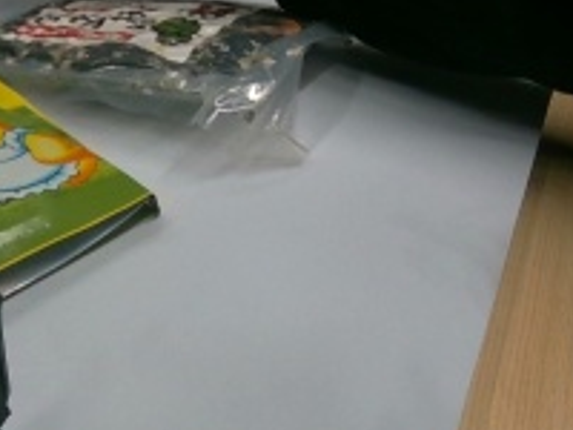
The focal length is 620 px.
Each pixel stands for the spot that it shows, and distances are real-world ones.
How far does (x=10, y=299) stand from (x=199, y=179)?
0.326 feet

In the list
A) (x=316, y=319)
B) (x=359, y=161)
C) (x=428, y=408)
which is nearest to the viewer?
(x=428, y=408)

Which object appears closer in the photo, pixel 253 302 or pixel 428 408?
pixel 428 408

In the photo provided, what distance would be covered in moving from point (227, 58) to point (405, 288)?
0.16 meters

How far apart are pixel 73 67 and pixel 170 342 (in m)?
0.17

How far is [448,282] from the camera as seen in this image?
23.0 cm

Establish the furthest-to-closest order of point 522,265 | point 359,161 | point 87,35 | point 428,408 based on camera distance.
1. point 87,35
2. point 359,161
3. point 522,265
4. point 428,408

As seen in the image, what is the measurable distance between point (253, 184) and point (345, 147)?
59 mm

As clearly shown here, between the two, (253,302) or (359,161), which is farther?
(359,161)

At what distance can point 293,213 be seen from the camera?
255mm

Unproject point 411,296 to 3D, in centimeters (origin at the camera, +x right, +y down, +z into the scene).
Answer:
(4.3, 2.9, 22.1)

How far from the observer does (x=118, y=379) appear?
0.18m

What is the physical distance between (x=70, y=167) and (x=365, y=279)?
0.387 feet

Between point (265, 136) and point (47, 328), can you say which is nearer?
point (47, 328)

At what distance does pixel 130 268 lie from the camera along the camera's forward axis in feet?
0.71

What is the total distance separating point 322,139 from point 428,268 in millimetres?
100

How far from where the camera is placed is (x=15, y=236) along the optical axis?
19.8 centimetres

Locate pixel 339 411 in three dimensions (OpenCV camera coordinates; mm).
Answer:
(15, 56, 176)

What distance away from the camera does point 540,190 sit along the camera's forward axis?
31.2 centimetres

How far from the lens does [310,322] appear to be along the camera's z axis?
0.20 m

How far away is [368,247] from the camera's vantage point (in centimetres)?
24.2

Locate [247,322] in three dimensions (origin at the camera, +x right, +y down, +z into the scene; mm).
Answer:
(-13, 35, 201)

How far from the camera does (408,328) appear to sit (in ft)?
0.68
